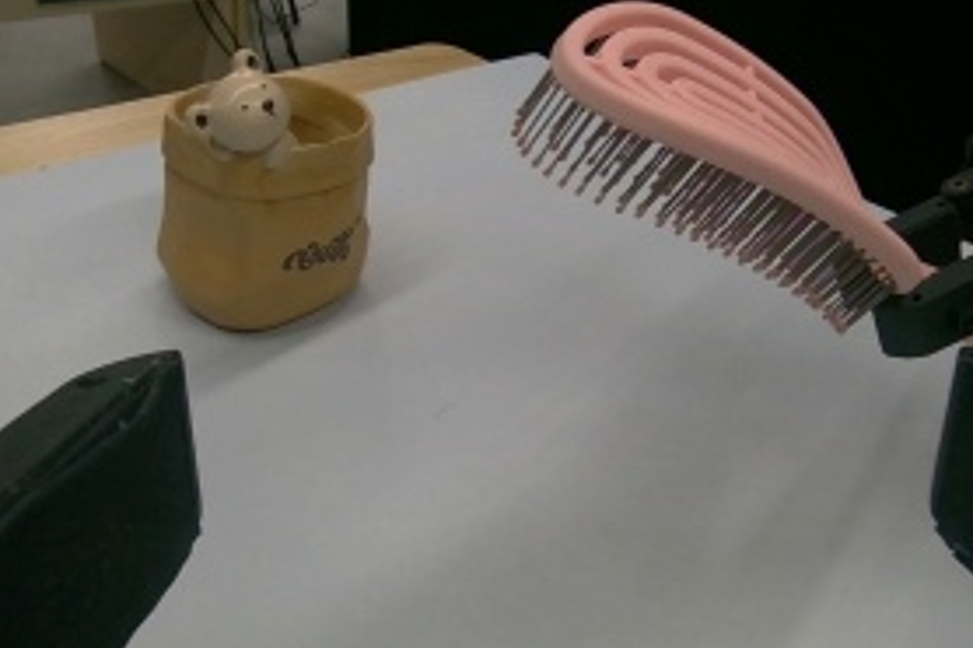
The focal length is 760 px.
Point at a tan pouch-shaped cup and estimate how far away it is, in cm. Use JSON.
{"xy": [264, 232], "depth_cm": 27.7}
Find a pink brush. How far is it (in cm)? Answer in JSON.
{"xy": [666, 127], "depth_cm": 16.9}
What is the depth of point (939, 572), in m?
0.27
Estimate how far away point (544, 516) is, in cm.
25.6
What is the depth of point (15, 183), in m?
0.36
